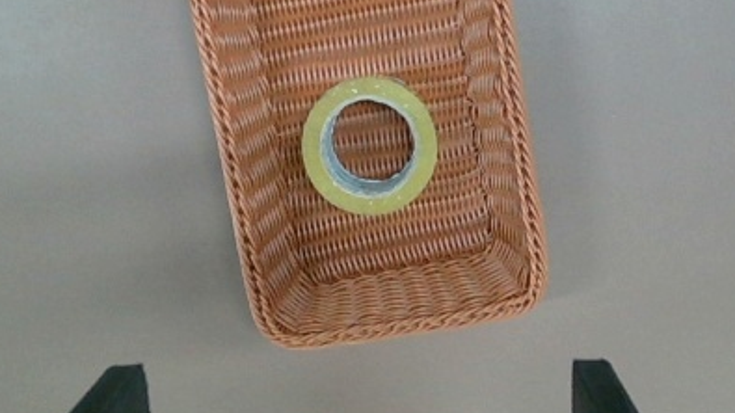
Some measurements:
For the sentence 'the basket at pixel [507, 92] is ___ than the tape', which word would give a wrong statement, smaller or bigger?
Answer: Smaller
If a camera held a short fixed distance away must tile images to capture a whole object, which of the basket at pixel [507, 92] or the tape would need fewer tiles?
Answer: The tape
